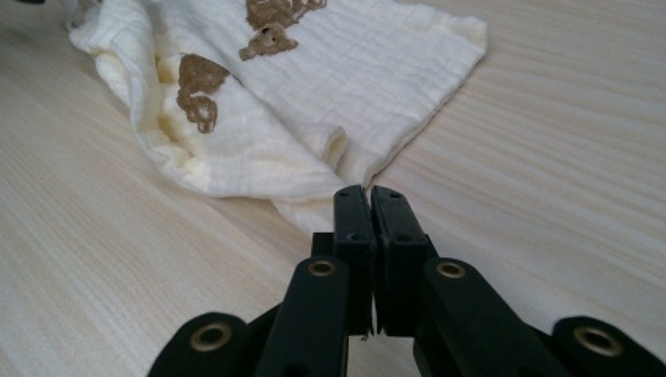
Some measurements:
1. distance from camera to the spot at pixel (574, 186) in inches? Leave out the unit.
5.7
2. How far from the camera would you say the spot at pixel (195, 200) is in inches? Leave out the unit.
6.4
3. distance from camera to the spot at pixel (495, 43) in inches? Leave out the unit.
7.6
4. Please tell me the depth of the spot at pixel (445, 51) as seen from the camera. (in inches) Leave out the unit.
7.6
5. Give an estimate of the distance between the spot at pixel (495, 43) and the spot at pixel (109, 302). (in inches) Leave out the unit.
9.2
